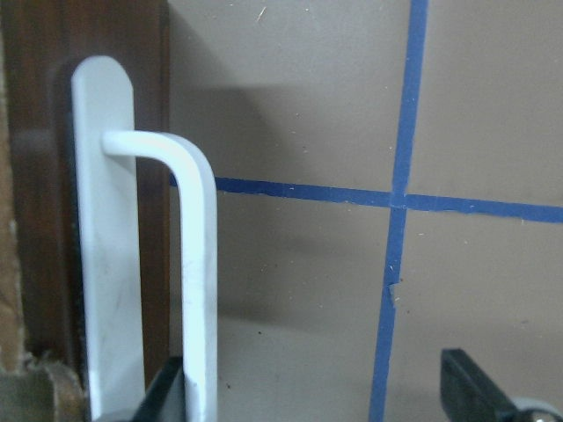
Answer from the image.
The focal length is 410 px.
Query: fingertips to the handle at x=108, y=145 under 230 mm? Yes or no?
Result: Yes
